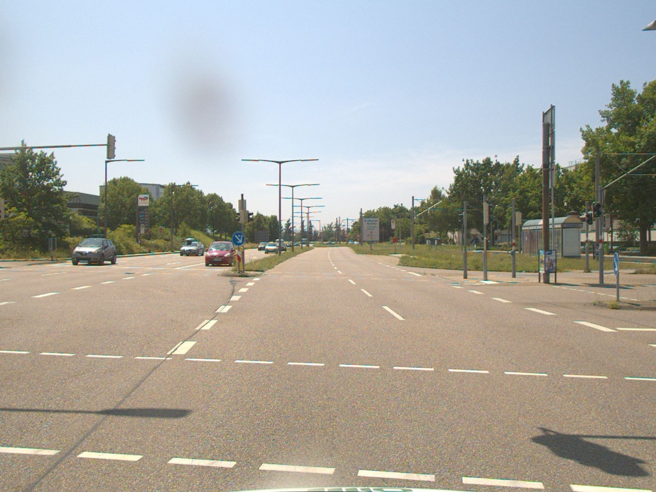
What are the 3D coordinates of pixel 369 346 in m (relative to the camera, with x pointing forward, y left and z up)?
(9.87, -0.61, -1.43)

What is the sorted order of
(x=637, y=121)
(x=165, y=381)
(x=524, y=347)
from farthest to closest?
(x=637, y=121) → (x=524, y=347) → (x=165, y=381)

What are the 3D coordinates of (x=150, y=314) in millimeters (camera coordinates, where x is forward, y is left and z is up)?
(13994, 3752, -1383)

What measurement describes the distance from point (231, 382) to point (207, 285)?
16.1m

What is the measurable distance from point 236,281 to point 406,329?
14767mm

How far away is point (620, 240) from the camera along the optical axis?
2998 inches

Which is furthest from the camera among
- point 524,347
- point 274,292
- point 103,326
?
point 274,292

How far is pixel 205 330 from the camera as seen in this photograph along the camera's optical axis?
11.6 m

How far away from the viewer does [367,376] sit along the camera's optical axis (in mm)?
7753

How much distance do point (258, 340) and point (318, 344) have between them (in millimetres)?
1004

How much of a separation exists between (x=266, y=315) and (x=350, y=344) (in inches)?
176

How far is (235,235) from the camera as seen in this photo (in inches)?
1191

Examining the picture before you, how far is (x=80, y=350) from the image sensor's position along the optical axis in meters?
9.39

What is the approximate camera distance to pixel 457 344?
10202 millimetres

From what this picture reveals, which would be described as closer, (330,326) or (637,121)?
(330,326)

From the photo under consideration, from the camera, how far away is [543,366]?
844 centimetres

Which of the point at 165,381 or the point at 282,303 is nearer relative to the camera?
the point at 165,381

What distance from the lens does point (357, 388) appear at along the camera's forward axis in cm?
696

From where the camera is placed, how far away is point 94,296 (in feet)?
60.3

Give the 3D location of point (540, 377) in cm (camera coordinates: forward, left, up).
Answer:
(773, -247, -146)

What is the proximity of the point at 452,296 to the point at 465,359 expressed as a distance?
10.9 m

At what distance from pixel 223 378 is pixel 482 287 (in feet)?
59.0

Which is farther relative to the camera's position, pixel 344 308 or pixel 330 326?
pixel 344 308
